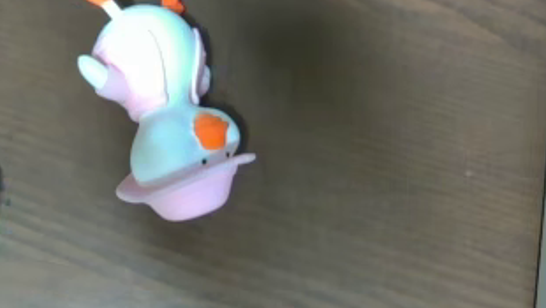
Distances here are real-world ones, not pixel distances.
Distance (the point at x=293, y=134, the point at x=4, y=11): 0.17 m
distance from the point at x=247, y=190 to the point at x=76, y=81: 0.11 m
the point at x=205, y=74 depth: 0.30 m
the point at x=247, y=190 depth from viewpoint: 0.30 m
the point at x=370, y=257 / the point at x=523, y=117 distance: 0.12 m
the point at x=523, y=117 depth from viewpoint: 0.34 m
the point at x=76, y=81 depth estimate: 0.30 m
